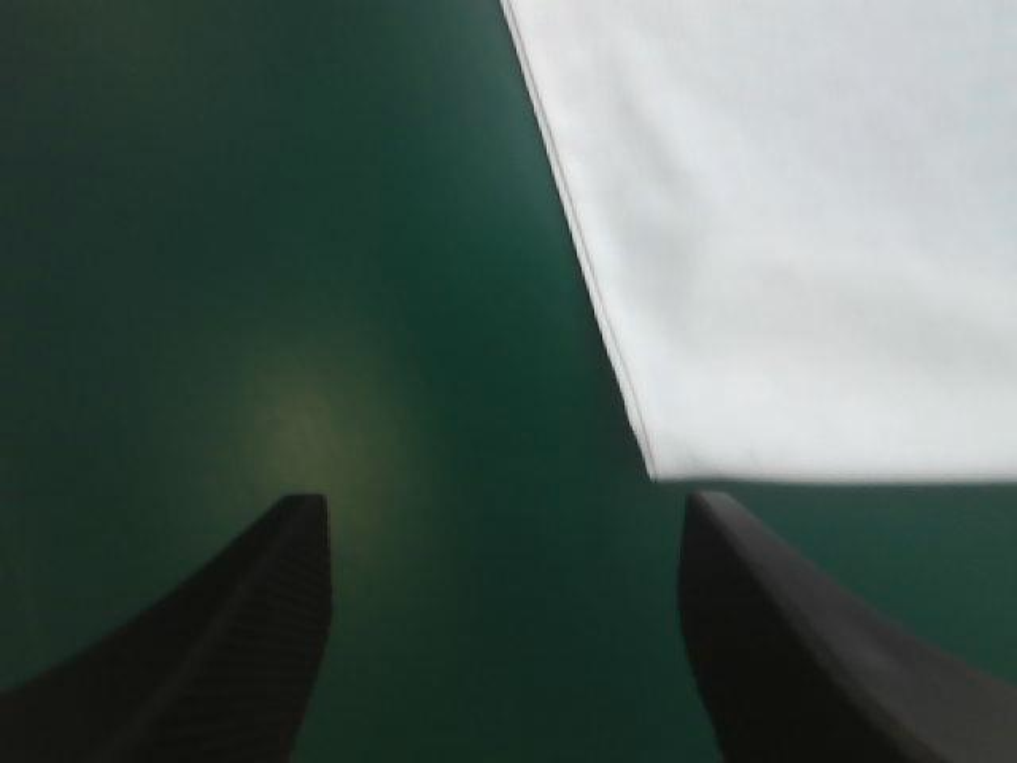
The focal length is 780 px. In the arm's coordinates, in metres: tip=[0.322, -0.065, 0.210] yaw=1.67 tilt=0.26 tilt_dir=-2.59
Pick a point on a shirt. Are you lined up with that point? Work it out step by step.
Shirt: at (795, 237)
Going straight down, the gripper lands at: (553, 387)
Offset right in the image ≈ 0.072 m
Offset up in the image ≈ 0.045 m
Image right, in the arm's axes = (cos(yaw), sin(yaw)) = (cos(1.67), sin(1.67)) = (-0.099, 0.995)
Image up, in the arm's axes = (-sin(yaw), cos(yaw)) = (-0.995, -0.099)
Move = offset right × image right + offset up × image up = 0.072 × (-0.099, 0.995) + 0.045 × (-0.995, -0.099) = (-0.052, 0.067) m
New position = tip + move = (0.322, -0.065) + (-0.052, 0.067) = (0.270, 0.002) m
Distance to move = √((-0.052)² + 0.067²) = 0.085 m
Lined up (within 0.02 m)? 0.085 ≥ 0.02, so no
